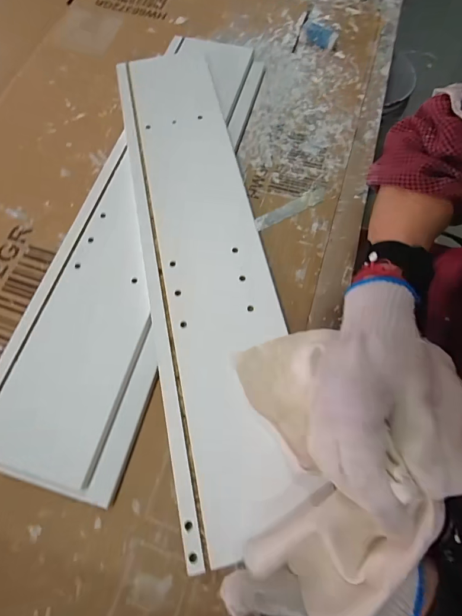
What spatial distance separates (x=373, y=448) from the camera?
20.0cm

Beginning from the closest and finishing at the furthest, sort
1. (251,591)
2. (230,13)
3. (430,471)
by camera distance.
(430,471)
(251,591)
(230,13)

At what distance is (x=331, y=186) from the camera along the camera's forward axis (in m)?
0.406

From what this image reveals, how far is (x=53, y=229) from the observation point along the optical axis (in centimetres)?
40.3

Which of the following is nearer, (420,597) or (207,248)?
(420,597)

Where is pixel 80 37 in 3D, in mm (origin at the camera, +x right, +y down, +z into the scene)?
(-234, -422, 504)

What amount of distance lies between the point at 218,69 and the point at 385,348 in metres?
0.427

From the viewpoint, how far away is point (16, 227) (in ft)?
1.325

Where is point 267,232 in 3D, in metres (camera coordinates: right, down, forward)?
(0.042, -0.090, 0.391)

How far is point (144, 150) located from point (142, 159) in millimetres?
12

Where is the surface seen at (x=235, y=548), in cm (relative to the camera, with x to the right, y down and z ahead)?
(0.3, 17.3, 26.8)

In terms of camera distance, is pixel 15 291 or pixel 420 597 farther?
pixel 15 291

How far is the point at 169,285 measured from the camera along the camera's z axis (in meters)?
0.337

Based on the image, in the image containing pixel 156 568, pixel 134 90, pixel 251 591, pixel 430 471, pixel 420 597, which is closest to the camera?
pixel 430 471

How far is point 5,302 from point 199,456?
0.265m

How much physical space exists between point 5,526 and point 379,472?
0.314m

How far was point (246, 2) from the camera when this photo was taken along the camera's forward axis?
51.7 cm

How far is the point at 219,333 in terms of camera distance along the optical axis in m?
0.319

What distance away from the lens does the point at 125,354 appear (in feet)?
1.115

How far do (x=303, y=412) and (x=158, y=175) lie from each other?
288 mm

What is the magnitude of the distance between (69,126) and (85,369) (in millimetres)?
334

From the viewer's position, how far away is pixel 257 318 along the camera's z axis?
0.323 meters

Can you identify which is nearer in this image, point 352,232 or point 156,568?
point 156,568
